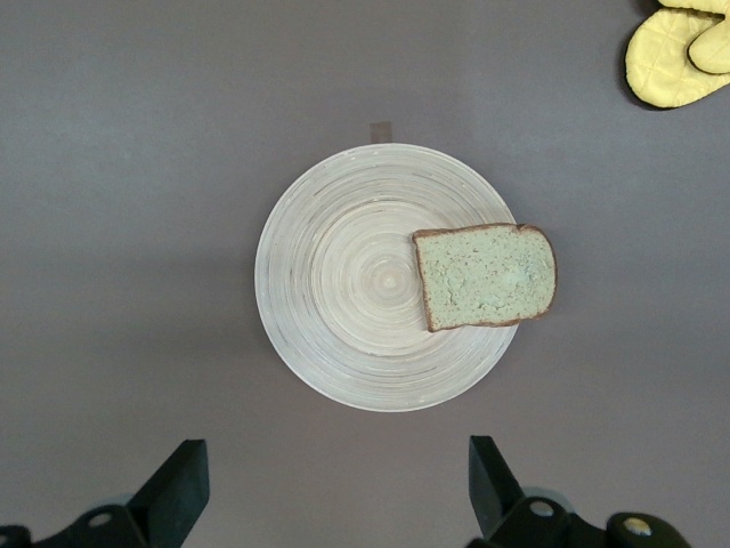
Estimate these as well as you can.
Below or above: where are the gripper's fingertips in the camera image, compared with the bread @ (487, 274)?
Below.
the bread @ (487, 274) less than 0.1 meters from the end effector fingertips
No.
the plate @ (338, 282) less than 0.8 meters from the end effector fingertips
Yes.
